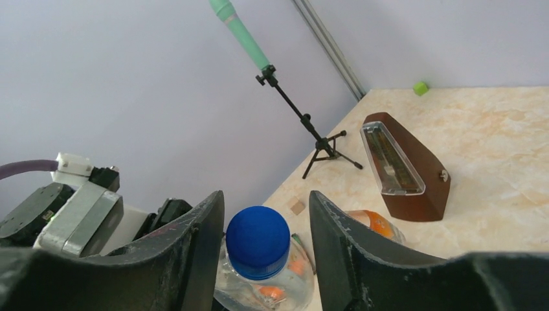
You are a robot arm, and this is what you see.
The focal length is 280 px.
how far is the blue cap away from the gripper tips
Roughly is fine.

Roughly 0.03 m.

